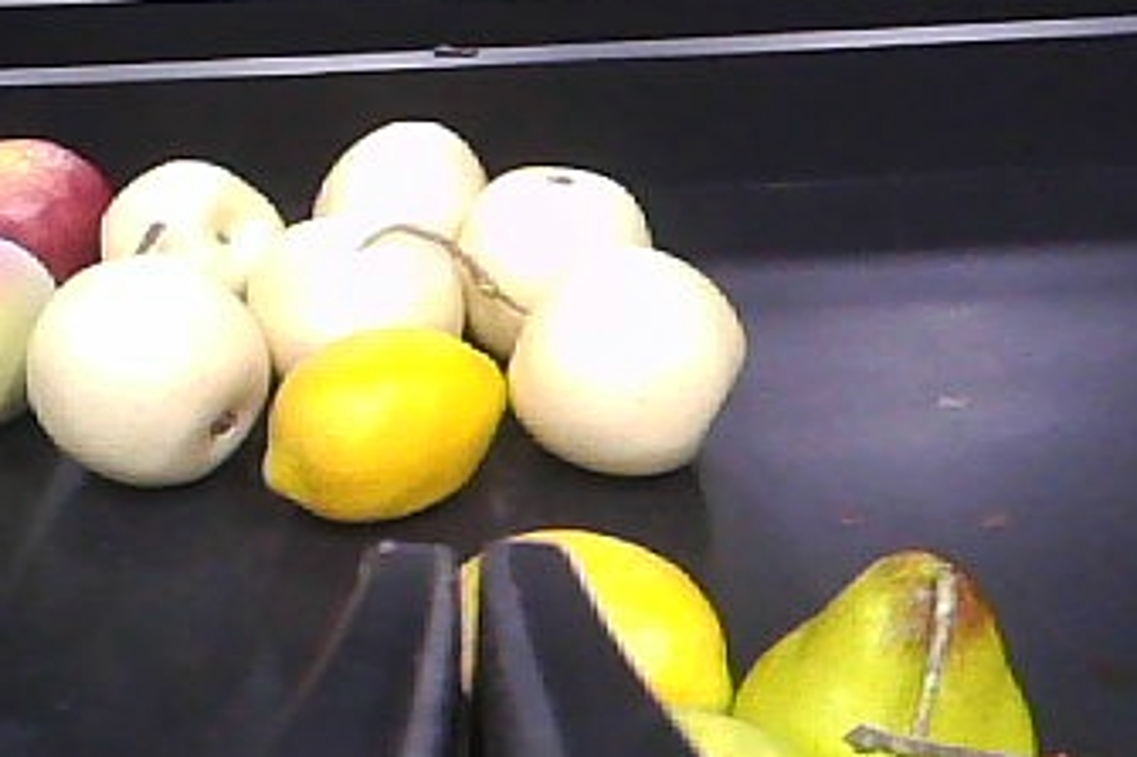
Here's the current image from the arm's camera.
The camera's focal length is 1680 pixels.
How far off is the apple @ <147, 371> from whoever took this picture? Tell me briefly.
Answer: Estimated at 585 mm.
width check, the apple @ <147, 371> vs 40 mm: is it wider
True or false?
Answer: true
